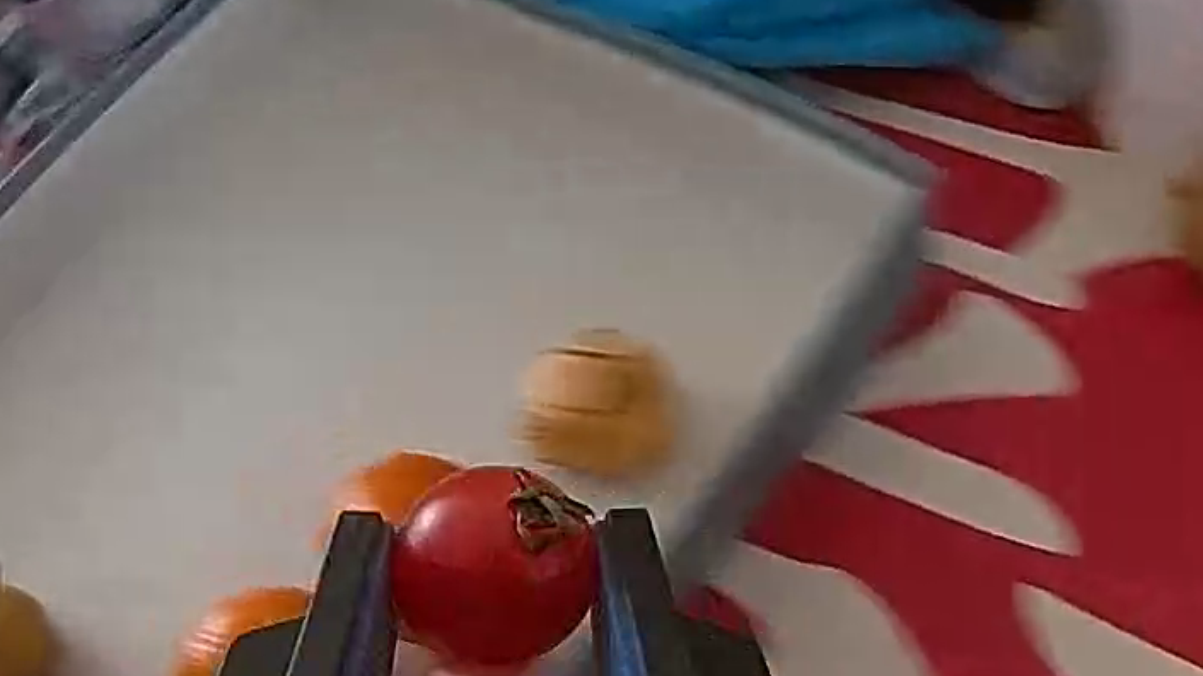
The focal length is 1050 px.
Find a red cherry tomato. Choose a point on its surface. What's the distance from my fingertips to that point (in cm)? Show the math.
Where the fingertips would meet: at (500, 558), depth ≈ 12.9 cm
Red cherry tomato: at (497, 548), depth ≈ 10.8 cm
Forward = object depth - fingertip depth = 10.8 - 12.9 = -2.1 cm
Right of the fingertips ≈ -0.1 cm
Down from the fingertips ≈ -0.7 cm
Distance = √(forward² + right² + down²) = √((-2.1)² + (-0.1)² + (-0.7)²) = 2.2 cm
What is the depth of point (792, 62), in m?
0.226
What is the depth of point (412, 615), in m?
0.112
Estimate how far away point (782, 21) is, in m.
0.222
